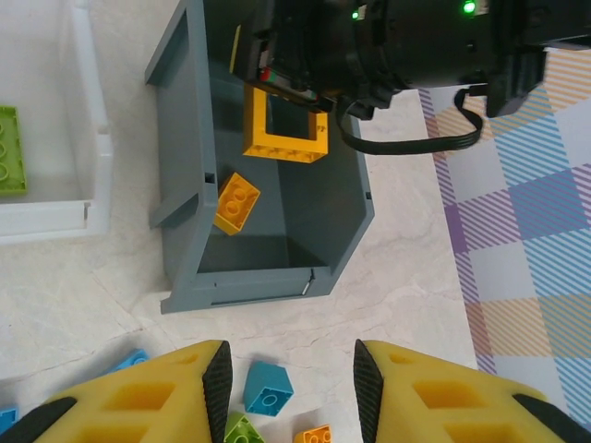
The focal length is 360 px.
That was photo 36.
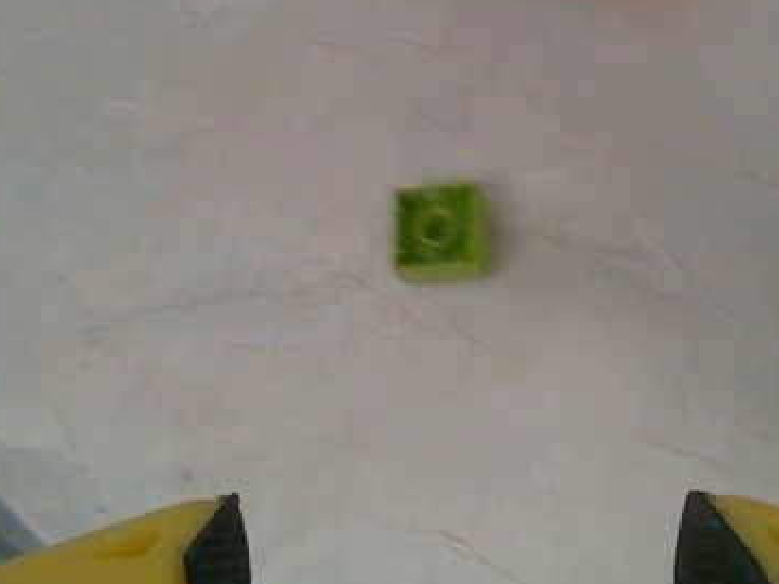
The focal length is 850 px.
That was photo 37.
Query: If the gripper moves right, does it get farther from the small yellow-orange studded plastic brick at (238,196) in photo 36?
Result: yes
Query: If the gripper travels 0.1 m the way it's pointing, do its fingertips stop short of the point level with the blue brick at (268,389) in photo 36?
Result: yes
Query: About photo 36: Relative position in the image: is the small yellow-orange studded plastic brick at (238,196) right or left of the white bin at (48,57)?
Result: right
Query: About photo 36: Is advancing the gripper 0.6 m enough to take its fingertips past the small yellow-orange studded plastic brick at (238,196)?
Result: yes
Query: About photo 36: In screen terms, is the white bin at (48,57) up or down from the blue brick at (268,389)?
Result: up
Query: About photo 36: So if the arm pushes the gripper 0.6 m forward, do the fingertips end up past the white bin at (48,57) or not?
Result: yes
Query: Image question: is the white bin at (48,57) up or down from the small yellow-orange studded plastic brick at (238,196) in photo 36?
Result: up
